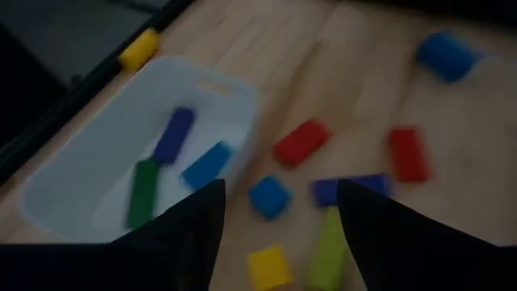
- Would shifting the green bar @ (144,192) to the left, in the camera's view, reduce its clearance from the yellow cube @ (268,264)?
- no
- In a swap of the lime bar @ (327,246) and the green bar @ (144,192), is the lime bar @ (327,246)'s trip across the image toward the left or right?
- left
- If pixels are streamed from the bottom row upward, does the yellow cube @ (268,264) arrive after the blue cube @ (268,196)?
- no
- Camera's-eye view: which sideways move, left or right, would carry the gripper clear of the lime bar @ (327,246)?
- left
